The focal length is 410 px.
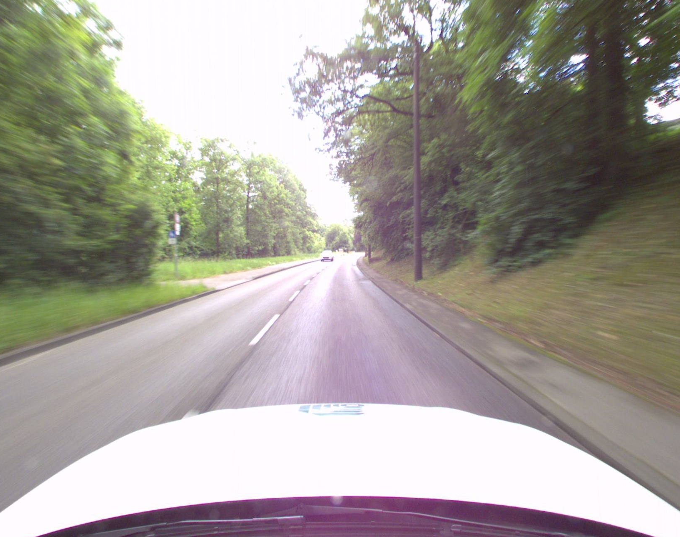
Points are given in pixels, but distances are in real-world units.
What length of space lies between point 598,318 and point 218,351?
5.73 metres

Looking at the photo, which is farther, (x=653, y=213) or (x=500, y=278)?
(x=500, y=278)

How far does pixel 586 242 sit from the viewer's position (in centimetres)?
895

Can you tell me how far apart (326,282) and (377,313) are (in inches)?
402

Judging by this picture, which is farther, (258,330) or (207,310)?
(207,310)

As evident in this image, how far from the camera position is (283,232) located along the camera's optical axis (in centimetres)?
7257

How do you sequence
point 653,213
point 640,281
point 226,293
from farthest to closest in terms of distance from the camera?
1. point 226,293
2. point 653,213
3. point 640,281

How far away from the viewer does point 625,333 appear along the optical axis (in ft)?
17.6

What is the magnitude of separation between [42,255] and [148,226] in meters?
3.34

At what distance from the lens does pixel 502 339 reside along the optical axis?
6.42 m

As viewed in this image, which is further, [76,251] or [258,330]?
[76,251]

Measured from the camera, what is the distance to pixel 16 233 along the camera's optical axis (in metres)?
9.84

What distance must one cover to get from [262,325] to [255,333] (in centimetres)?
84

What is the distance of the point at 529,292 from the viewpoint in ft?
28.8

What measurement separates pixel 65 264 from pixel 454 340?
35.9 feet

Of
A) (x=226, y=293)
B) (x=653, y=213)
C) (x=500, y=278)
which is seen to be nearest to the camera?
(x=653, y=213)

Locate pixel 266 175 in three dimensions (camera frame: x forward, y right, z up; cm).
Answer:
(5910, -1100, 1365)

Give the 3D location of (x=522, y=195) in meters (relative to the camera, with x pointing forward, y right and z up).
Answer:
(10.47, 4.63, 1.86)

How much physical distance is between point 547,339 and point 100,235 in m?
12.1

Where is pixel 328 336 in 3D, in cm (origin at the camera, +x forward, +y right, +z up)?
(740, -24, -121)

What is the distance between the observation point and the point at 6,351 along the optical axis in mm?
5899

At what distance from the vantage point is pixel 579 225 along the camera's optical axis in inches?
398

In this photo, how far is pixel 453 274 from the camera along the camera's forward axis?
1427 centimetres
